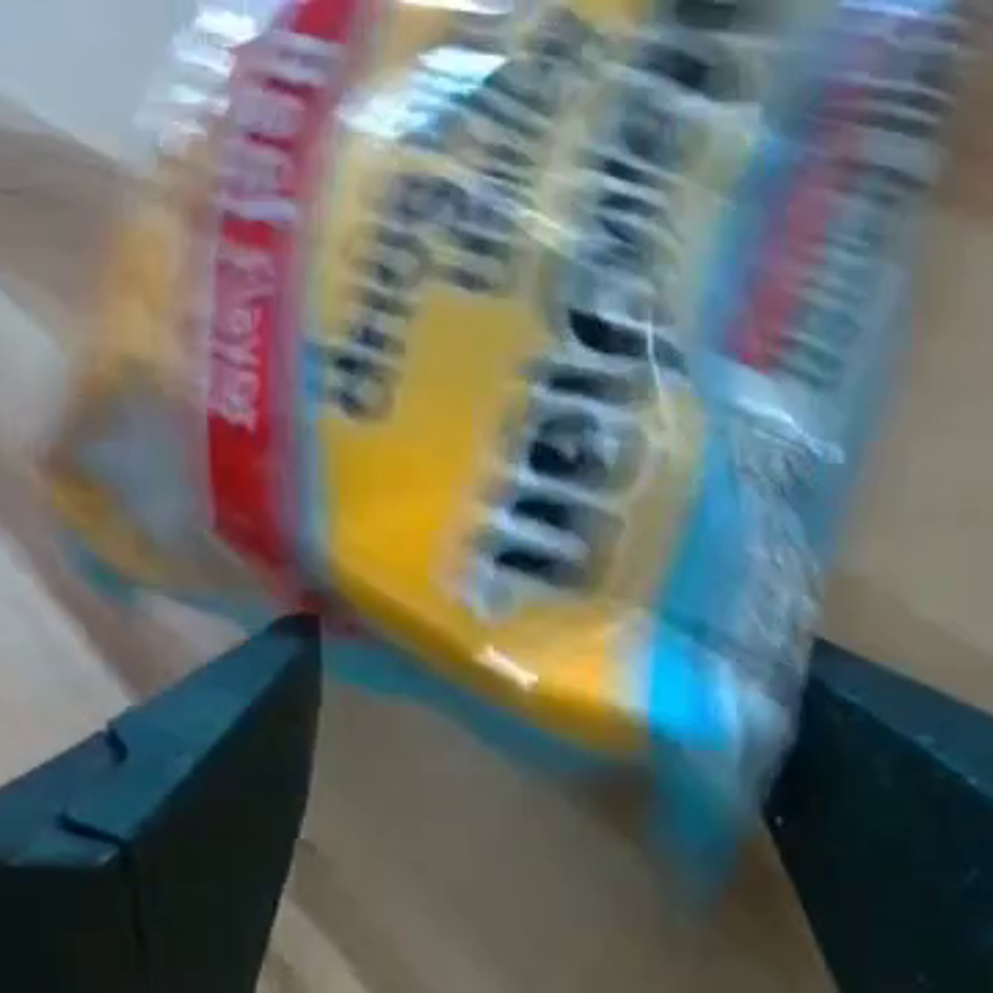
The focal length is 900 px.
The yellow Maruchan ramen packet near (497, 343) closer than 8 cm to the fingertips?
yep

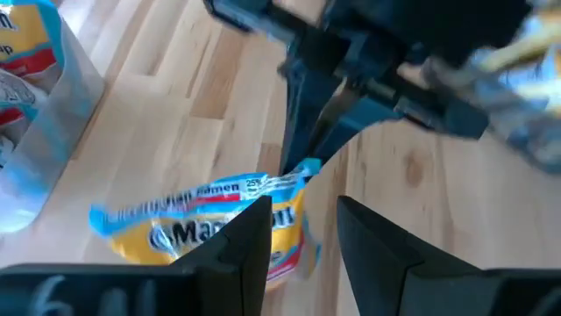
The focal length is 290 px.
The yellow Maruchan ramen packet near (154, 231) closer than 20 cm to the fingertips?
yep

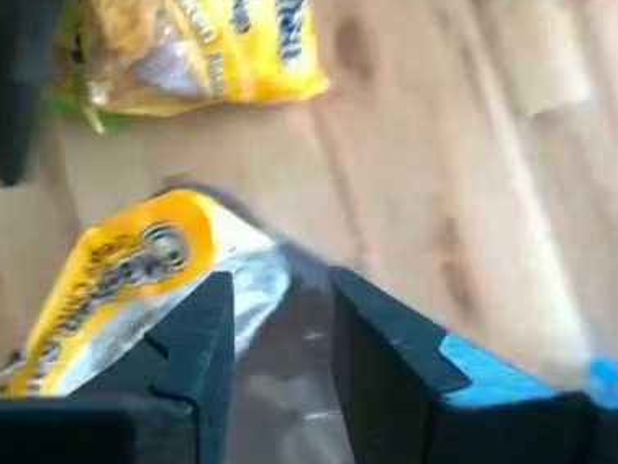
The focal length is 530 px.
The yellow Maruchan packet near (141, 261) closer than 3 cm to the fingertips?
nope

